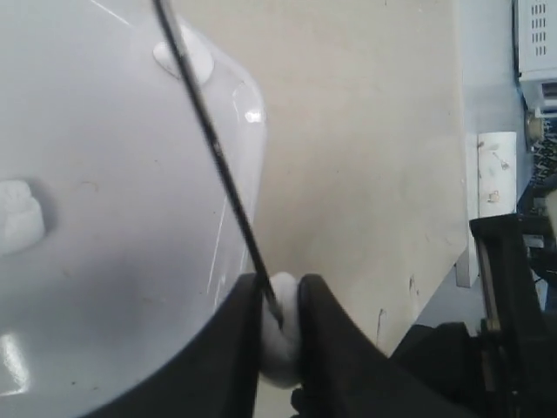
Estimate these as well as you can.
- the spot at <440, 288> depth value: 25.0 inches
- depth to the spot at <278, 261>: 11.7 inches
- dist the spot at <314, 373> to the spot at <415, 87>: 20.3 inches
- the spot at <314, 373> or the spot at <543, 41> in front: the spot at <314, 373>
- the spot at <415, 87> vs the spot at <37, 28> nearer camera: the spot at <37, 28>
- depth of the spot at <68, 92>: 6.8 inches
